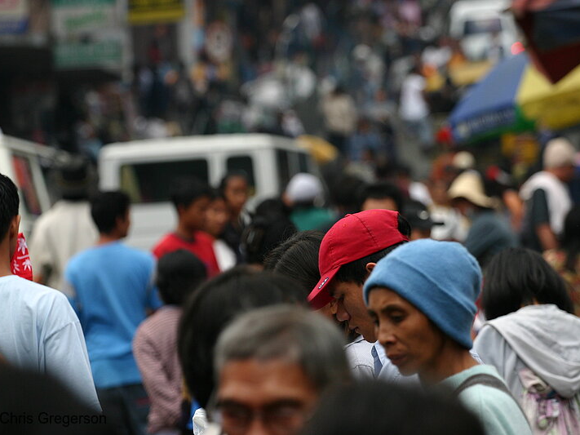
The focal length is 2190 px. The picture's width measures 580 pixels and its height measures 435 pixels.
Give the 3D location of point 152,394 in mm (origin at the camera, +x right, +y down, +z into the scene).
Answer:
(-733, 941, 11661)

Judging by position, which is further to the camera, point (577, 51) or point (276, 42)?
point (276, 42)

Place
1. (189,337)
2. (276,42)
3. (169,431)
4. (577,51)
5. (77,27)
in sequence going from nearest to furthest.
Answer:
(189,337) → (169,431) → (577,51) → (77,27) → (276,42)

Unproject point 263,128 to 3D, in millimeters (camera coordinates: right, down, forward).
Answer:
(-510, -1738, 42847)

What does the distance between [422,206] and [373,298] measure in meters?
9.83

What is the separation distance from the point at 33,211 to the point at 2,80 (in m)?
17.9

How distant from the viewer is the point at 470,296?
233 inches

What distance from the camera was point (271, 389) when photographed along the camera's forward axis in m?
4.17

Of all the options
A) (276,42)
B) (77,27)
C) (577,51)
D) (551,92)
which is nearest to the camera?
(577,51)

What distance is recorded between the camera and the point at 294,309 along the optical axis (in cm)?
446

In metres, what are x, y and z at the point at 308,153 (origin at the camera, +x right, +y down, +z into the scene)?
(0.24, -0.83, 28.47)

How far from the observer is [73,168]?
17291 millimetres

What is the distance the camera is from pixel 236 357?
14.0ft

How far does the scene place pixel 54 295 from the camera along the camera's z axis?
7454mm

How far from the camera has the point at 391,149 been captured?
47457mm

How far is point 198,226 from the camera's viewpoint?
573 inches

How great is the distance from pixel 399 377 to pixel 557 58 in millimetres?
9160

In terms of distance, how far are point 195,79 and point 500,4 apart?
30.2 ft

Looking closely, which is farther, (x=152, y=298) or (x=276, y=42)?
(x=276, y=42)

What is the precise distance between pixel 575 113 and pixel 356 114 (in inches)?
1158

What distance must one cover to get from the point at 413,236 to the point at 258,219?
156cm

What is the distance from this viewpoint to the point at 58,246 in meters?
16.3

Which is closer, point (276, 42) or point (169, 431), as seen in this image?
point (169, 431)
